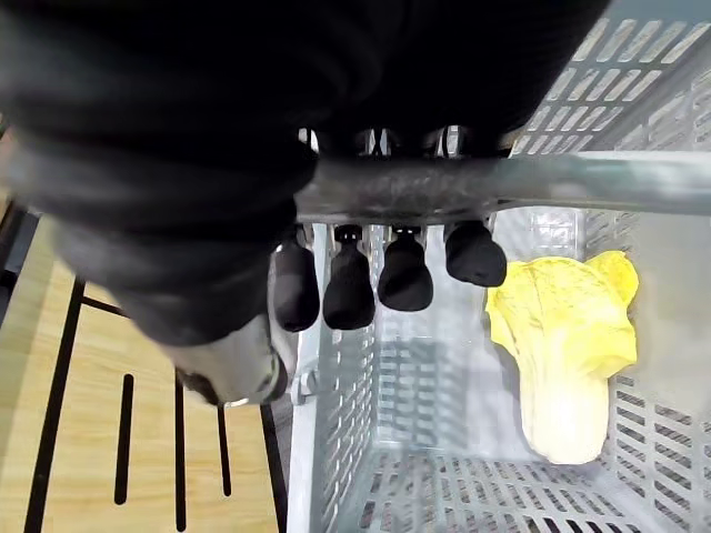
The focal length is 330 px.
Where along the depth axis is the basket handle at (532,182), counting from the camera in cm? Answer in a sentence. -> I'd say 8.8 centimetres.
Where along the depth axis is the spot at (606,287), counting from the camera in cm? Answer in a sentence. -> I'd say 26.5 centimetres.
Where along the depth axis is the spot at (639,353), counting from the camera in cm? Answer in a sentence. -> I'd say 25.7 centimetres.
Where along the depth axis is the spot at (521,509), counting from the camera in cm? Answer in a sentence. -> I'd say 25.1 centimetres.
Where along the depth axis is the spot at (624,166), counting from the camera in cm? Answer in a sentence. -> I'd say 8.3 centimetres.
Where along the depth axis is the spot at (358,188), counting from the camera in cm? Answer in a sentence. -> I'd say 9.4 centimetres.
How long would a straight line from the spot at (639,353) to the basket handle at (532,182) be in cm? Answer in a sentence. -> I get 25.8 centimetres.
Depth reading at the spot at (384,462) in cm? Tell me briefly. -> Somewhere near 31.4 centimetres.
